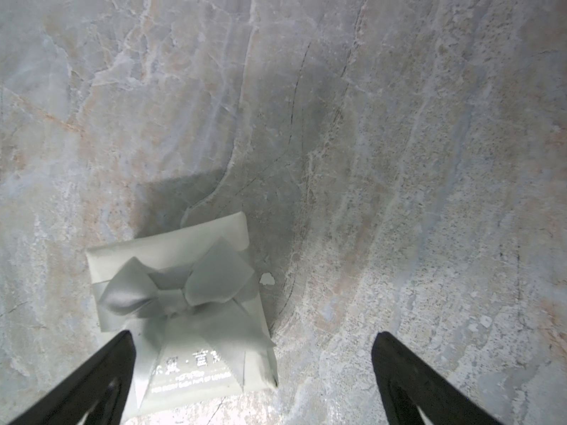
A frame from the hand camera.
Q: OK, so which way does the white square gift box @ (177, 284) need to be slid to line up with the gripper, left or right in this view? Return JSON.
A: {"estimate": "right"}
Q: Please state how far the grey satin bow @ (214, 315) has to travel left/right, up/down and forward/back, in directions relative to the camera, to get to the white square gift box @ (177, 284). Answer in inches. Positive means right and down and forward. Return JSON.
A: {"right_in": -0.7, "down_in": -0.4, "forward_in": 0.2}
